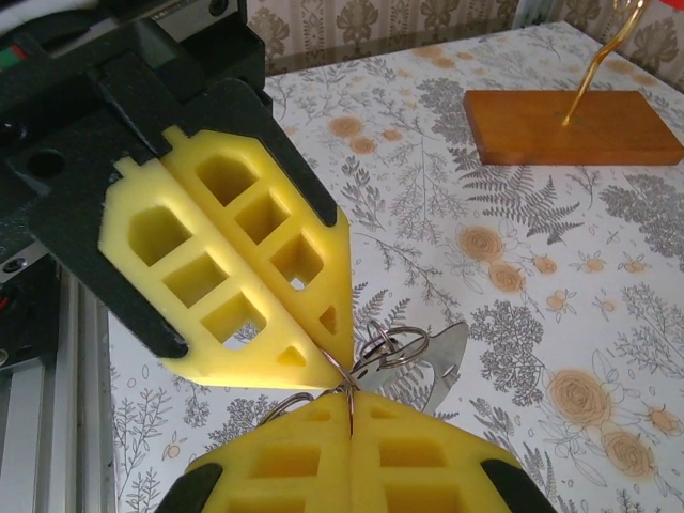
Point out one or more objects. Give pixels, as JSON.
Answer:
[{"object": "keys", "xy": [440, 358]}, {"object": "keyring", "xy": [390, 344]}]

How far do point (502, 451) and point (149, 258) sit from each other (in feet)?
0.246

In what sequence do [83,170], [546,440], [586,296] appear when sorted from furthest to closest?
[586,296]
[546,440]
[83,170]

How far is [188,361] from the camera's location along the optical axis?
83 millimetres

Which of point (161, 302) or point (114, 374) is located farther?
point (114, 374)

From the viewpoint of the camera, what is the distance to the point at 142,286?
0.081 m

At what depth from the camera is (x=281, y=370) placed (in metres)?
0.090

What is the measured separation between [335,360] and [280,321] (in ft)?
0.053

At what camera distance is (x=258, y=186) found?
0.304 feet

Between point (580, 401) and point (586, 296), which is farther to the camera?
point (586, 296)

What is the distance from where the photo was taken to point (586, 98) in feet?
1.617

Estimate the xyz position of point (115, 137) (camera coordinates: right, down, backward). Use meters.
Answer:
(-0.047, -0.025, -0.085)

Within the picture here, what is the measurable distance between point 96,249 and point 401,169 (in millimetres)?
390

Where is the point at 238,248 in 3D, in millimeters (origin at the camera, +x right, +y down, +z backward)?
(-23, -2, -88)

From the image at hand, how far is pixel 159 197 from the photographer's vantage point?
0.082m

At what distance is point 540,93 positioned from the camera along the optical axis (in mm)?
500

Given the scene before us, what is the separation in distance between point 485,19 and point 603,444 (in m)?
0.690

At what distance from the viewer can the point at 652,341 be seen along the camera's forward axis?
12.48 inches
